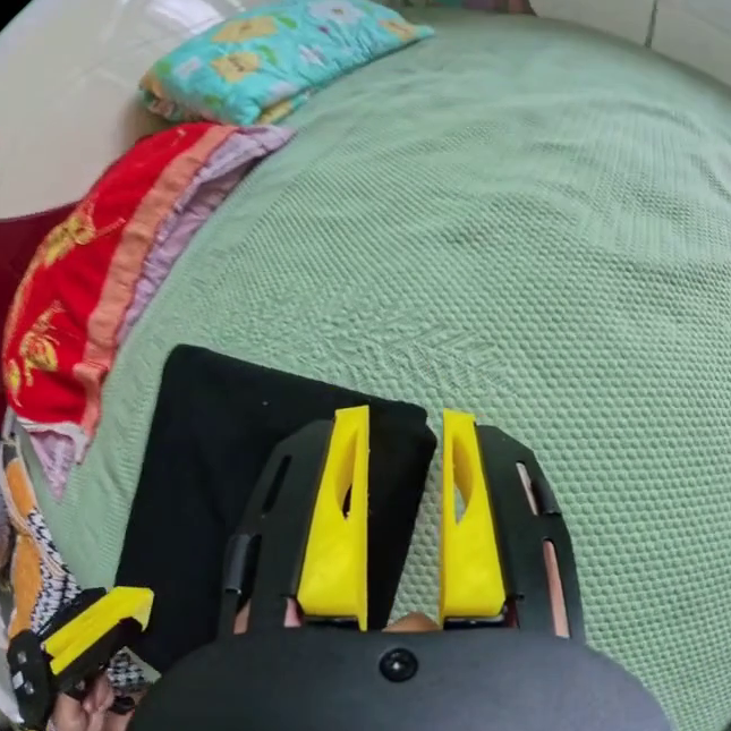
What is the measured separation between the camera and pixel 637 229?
0.176 metres

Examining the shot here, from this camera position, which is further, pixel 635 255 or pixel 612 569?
pixel 635 255

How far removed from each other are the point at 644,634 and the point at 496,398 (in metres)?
0.174

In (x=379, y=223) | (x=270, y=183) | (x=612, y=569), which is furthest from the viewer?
(x=270, y=183)

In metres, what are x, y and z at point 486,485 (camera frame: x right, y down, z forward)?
(0.033, 0.032, 0.077)

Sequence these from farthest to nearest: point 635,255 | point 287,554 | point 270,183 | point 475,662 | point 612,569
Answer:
point 270,183
point 635,255
point 612,569
point 287,554
point 475,662

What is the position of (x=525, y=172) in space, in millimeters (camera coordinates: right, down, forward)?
(131, -176, 231)

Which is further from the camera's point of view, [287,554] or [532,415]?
[532,415]

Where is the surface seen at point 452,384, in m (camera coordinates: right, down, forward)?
(0.051, 0.011, 0.181)

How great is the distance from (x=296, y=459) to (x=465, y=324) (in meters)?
0.142

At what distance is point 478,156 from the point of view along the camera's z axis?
25.9 cm

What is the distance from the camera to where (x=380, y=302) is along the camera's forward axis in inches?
8.83

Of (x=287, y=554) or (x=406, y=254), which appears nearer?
(x=287, y=554)

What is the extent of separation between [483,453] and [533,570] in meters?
0.040

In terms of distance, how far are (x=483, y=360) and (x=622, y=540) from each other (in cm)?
13.3

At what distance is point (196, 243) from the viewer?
0.361 m

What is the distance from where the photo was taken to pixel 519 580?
0.051 meters

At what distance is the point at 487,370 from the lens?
0.177m

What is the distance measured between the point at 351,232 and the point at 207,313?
0.156m

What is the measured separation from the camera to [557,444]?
0.483ft

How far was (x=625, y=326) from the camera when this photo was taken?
0.514 ft

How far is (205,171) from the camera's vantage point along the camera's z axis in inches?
13.67

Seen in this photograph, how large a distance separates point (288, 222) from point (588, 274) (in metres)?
0.272
